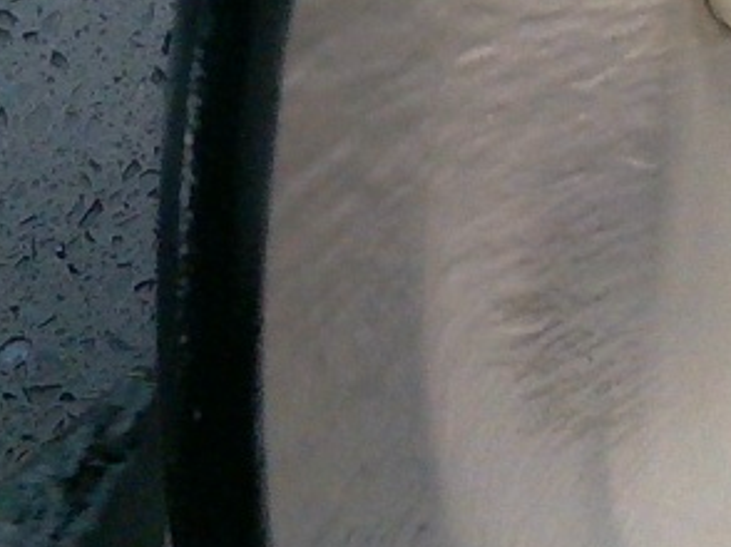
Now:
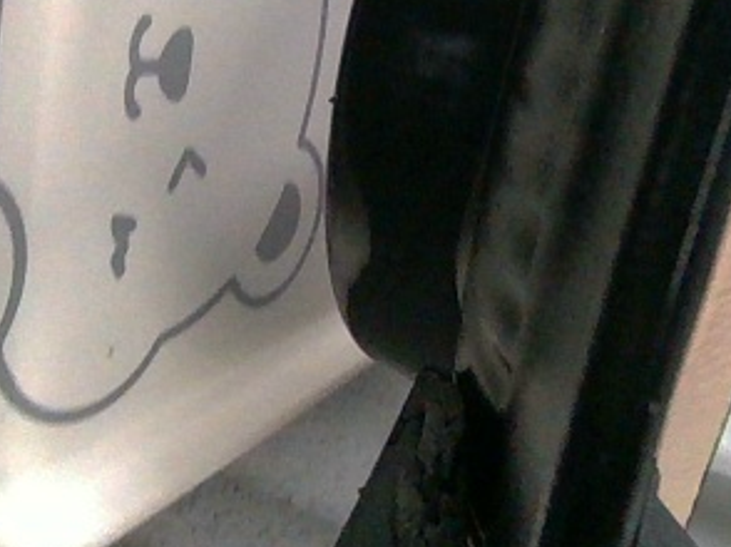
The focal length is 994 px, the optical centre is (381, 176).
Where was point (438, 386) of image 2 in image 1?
on the gripper
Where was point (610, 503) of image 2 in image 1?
on the gripper
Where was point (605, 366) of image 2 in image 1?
on the gripper
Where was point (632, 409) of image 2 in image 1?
on the gripper
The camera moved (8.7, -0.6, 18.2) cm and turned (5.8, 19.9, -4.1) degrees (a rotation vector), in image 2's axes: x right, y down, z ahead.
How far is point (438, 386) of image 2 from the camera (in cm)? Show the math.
Same point in image 1: it moves with the camera, so can't triangulate
Estimated depth ≈ 9.2 cm
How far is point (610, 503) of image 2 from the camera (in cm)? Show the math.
Same point in image 1: it moves with the camera, so can't triangulate
Estimated depth ≈ 6.3 cm
